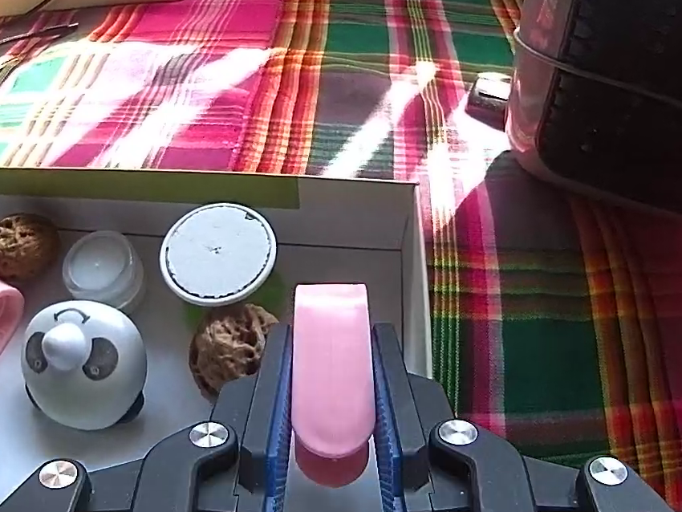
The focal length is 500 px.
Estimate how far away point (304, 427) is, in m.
0.094
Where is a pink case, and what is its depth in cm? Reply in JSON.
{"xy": [330, 368], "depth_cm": 10.1}
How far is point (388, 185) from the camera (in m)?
0.150
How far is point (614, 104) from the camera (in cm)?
14.8
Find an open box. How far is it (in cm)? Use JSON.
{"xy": [415, 232], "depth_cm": 14.4}
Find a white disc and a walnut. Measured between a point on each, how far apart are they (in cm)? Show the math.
White disc: at (218, 252), depth ≈ 13.6 cm
Walnut: at (234, 348), depth ≈ 12.3 cm
Gap across the image ≈ 2.5 cm
Depth gap = 13.6 − 12.3 = 1.3 cm
Distance = √(gap across the image² + depth gap²) = √(2.5² + 1.3²) = 2.8 cm
